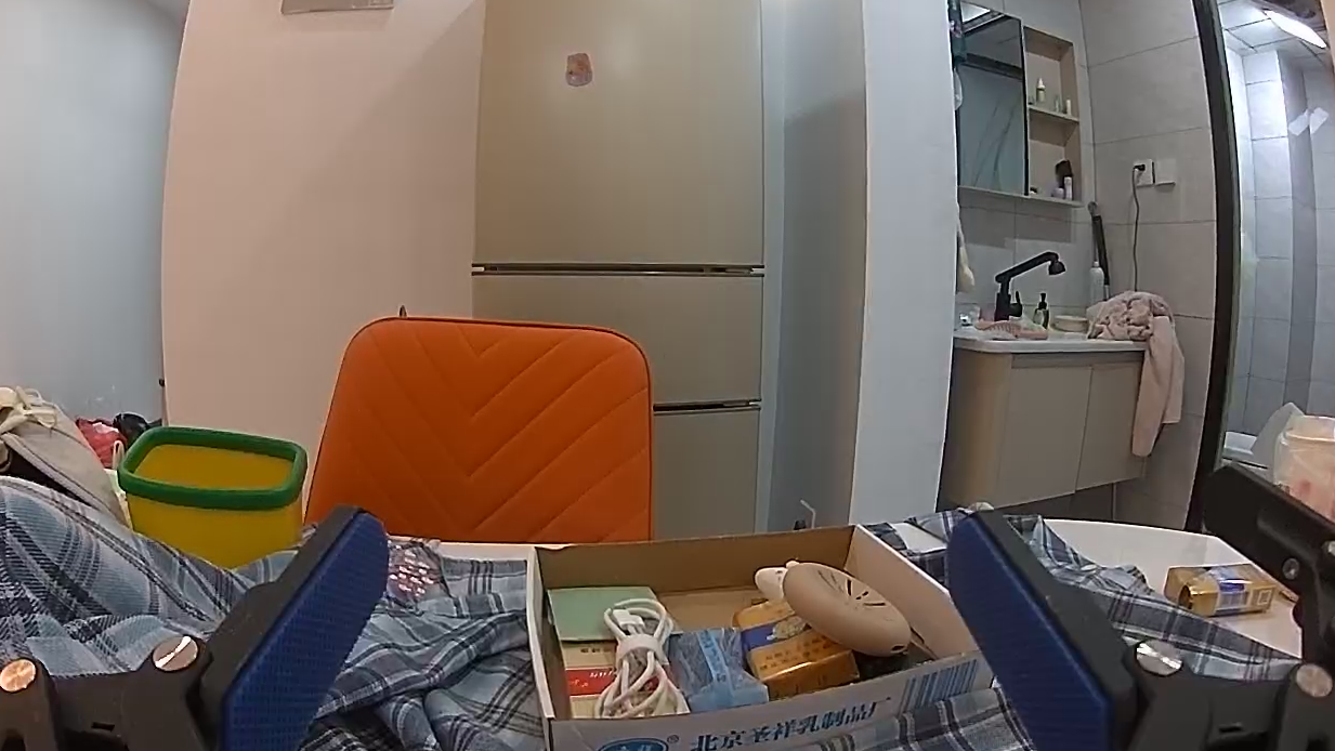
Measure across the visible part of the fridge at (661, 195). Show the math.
Real span ≈ 51.6 cm
Opposite edges: (474, 195), (764, 195)
Span in the image = 764 - 474 = 290 px
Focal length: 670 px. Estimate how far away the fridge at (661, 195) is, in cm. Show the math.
Distance = focal length × real span / span in the image = 670 × 51.6 / 290 = 119.2 cm
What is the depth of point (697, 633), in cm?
33.6
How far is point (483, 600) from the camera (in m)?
0.411
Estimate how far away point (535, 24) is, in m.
1.081
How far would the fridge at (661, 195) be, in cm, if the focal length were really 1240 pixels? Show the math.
Distance = focal length × real span / span in the image = 1240 × 51.6 / 290 = 220.6 cm
